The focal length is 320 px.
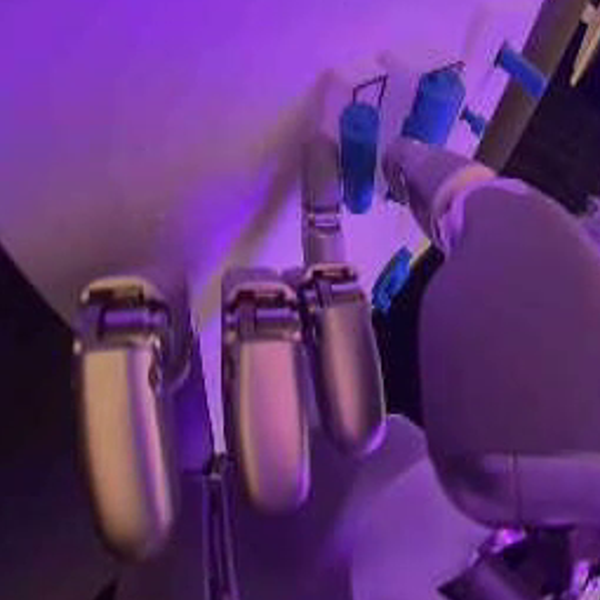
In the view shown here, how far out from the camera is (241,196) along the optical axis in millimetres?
120

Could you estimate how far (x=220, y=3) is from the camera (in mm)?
68

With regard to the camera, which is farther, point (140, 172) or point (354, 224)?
point (354, 224)

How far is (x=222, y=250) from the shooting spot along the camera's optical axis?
13.3cm

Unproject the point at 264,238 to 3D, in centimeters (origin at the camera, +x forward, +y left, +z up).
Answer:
(14.8, 1.7, 2.2)

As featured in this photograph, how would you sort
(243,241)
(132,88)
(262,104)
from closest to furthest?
(132,88) < (262,104) < (243,241)

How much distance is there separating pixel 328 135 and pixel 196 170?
56 millimetres

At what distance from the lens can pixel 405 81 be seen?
0.367 feet

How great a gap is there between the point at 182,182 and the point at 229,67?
33 mm

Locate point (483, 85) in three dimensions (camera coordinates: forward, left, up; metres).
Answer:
(0.202, -0.146, 0.140)

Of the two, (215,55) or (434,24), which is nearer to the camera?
(215,55)

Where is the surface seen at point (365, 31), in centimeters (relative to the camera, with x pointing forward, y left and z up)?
(10.2, -2.2, 8.2)

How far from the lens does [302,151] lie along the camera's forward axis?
4.92 inches

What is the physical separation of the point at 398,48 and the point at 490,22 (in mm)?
100

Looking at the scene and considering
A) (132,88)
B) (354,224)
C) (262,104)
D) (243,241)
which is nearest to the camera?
(132,88)

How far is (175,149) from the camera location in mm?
89

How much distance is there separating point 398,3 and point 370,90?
3.4 cm

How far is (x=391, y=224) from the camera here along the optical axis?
0.26 m

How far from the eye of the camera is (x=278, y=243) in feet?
0.52

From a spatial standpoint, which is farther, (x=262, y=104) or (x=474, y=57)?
(x=474, y=57)

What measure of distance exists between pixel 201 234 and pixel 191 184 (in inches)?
0.78

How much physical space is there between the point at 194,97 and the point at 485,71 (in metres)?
0.22

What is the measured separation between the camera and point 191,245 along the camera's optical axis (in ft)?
0.39
